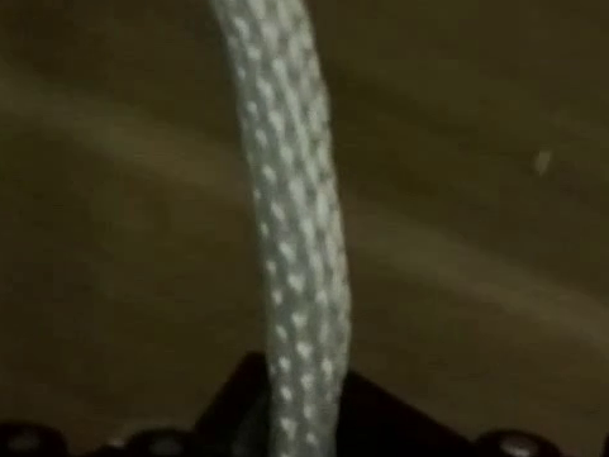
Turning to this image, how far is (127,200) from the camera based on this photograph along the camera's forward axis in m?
0.218

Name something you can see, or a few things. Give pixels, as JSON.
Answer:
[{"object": "string", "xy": [291, 146]}]

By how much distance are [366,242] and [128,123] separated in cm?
6.3

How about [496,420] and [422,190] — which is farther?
[496,420]

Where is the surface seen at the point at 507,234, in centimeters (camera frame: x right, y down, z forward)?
(4.6, 0.2, 22.9)

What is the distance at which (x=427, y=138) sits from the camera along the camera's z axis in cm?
21.8

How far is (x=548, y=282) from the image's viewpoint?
23.4 cm

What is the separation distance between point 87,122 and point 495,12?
0.091 metres

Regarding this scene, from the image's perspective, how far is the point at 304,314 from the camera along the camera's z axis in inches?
5.61

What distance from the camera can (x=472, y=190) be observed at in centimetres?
22.4

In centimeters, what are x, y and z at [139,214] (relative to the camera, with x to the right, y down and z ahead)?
(-3.9, -0.3, 21.9)

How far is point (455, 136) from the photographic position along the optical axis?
0.718 ft

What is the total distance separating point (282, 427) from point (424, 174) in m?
0.091

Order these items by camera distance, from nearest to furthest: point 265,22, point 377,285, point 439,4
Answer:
point 265,22
point 439,4
point 377,285

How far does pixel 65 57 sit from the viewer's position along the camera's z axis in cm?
20.4

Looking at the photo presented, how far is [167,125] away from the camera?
0.695 ft

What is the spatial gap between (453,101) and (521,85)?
0.55 inches

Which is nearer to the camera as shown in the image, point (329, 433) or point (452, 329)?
point (329, 433)
